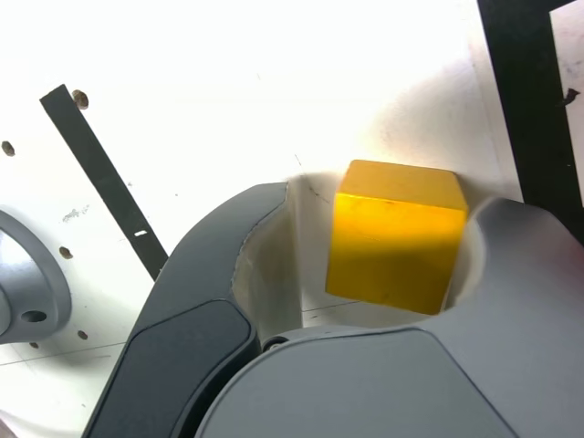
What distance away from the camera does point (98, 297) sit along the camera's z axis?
229 mm

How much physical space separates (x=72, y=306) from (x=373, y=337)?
245 millimetres

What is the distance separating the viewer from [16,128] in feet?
0.619

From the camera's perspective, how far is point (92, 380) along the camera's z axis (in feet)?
0.897

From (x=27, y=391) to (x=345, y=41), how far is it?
374mm

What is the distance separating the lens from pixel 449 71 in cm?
12.5

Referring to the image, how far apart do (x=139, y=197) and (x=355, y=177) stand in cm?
11.9

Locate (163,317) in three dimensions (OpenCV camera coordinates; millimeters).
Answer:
(-26, 20, 74)

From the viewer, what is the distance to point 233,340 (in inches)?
2.67

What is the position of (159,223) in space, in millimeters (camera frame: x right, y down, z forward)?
(-69, 2, 189)

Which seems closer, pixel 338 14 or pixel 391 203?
pixel 391 203

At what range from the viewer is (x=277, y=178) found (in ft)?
0.524

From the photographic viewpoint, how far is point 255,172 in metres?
0.162

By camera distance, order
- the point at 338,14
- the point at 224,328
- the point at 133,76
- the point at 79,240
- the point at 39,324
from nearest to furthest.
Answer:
the point at 224,328 < the point at 338,14 < the point at 133,76 < the point at 79,240 < the point at 39,324

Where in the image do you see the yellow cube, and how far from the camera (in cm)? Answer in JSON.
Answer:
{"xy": [394, 234], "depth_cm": 10.9}

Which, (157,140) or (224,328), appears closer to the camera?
(224,328)

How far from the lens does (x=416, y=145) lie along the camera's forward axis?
13.8cm

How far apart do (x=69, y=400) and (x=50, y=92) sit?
0.836 ft
